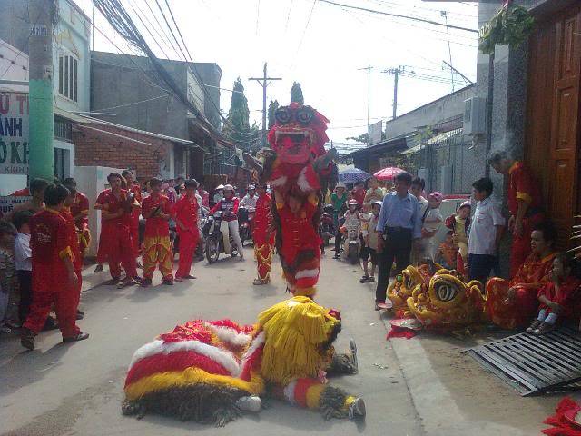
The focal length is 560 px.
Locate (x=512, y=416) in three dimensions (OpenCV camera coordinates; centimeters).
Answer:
(155, 138, 389)

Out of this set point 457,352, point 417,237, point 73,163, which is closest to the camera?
point 457,352

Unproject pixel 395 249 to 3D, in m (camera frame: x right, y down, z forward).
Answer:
(1.36, 0.41, 7.24)

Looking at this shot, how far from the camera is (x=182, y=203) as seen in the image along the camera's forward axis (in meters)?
10.0

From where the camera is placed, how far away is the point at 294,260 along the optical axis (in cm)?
565

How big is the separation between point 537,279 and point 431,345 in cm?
126

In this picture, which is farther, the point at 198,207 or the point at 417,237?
the point at 198,207

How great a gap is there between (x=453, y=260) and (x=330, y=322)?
5002 mm

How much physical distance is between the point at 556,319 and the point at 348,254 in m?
7.70

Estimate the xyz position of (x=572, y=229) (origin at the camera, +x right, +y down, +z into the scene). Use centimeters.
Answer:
(296, 12, 586)

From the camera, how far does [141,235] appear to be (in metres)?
12.4

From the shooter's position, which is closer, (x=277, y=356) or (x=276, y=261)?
(x=277, y=356)

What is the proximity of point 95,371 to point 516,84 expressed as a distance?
584 centimetres

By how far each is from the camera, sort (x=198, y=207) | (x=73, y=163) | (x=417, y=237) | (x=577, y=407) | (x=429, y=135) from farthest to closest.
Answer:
(x=429, y=135)
(x=73, y=163)
(x=198, y=207)
(x=417, y=237)
(x=577, y=407)

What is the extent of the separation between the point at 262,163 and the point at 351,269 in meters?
6.12

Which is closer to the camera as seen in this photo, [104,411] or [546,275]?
[104,411]

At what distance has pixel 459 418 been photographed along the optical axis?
390 centimetres

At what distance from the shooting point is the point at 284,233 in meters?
5.75

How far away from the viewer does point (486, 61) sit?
25.5 ft

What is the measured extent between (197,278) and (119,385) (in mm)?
5522

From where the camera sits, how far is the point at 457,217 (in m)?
8.50

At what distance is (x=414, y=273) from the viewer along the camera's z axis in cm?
664

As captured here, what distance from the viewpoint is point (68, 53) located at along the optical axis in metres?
18.1
